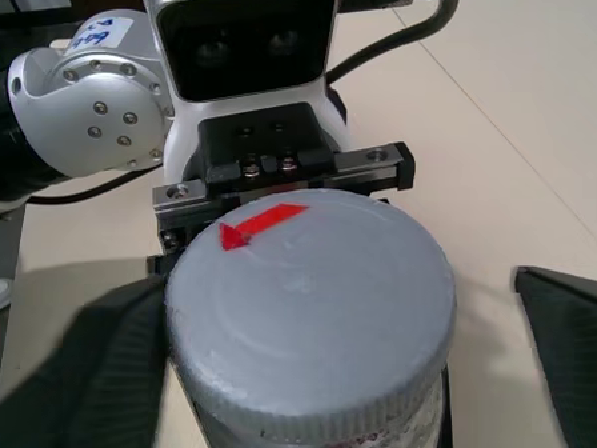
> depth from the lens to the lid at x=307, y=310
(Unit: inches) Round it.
3 inches
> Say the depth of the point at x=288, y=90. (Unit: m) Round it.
0.15 metres
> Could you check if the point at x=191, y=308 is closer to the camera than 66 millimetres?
No
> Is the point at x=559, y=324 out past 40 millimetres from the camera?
Yes
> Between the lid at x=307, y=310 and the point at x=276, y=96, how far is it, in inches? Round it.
4 inches
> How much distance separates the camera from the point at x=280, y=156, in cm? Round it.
14 centimetres
